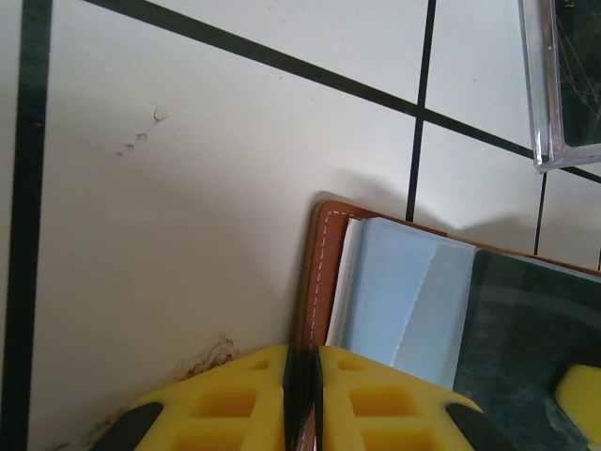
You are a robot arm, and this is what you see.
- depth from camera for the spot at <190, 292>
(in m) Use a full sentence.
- The spot at <190, 292> sits 0.079 meters from the camera.
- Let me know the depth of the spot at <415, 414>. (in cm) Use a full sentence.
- From the lens, the spot at <415, 414> is about 6.2 centimeters away.
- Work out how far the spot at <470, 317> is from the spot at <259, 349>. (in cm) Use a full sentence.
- The actual distance between the spot at <470, 317> and the spot at <259, 349> is close to 8.0 centimeters.
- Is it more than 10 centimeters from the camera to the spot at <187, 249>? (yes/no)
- No.
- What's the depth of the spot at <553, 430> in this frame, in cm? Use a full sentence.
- The spot at <553, 430> is at a depth of 13.6 centimeters.
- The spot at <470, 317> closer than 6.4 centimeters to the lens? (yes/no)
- No.
